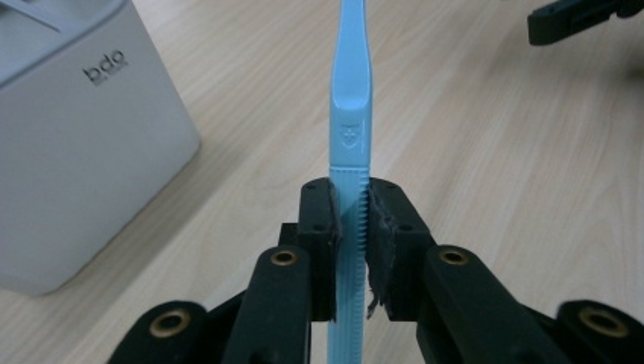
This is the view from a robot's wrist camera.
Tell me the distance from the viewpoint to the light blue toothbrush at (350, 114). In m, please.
roughly 0.089 meters
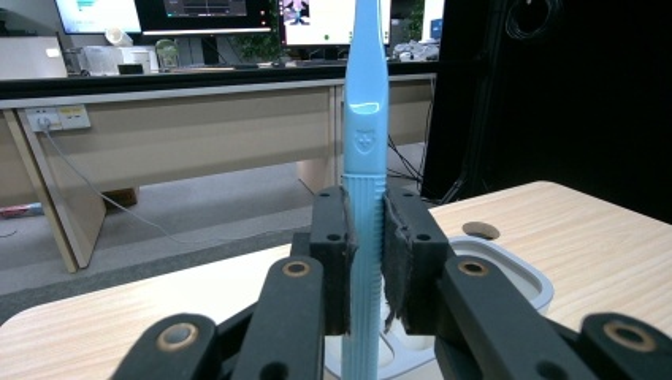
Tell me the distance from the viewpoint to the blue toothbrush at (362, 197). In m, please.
roughly 0.096 meters
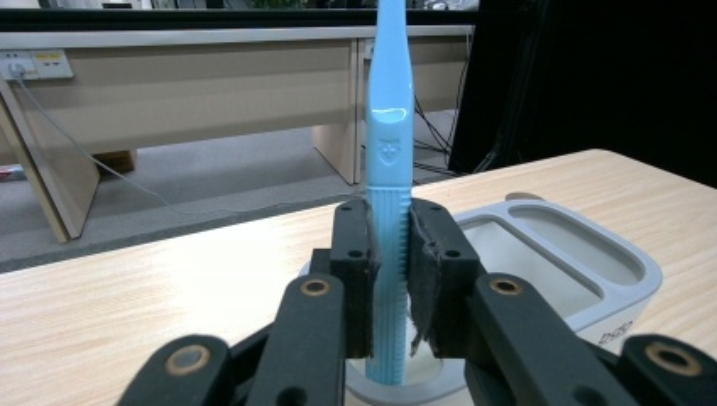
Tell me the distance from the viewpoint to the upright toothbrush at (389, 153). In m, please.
roughly 0.094 meters
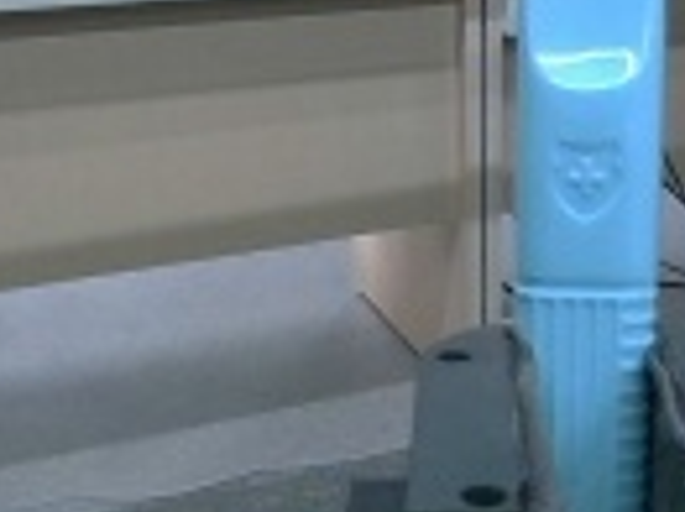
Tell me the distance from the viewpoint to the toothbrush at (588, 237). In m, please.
roughly 0.092 meters
